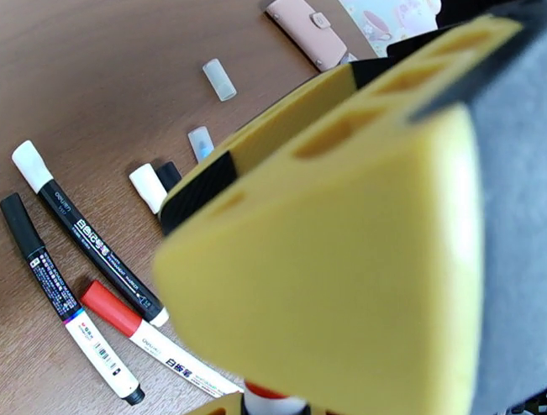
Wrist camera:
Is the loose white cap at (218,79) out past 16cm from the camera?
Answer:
Yes.
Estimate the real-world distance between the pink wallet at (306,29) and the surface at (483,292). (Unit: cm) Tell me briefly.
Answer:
Roughly 41.0cm in a straight line.
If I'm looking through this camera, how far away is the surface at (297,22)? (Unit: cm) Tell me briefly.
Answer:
Approximately 36.9cm.
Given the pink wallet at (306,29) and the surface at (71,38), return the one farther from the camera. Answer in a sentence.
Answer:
The pink wallet at (306,29) is further away.
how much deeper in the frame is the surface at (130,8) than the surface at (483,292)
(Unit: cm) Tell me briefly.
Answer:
Roughly 23.0cm.
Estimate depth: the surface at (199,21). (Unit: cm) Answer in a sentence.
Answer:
It's about 29.7cm away.
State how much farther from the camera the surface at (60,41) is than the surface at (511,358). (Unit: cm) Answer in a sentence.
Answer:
That's about 17.9cm.
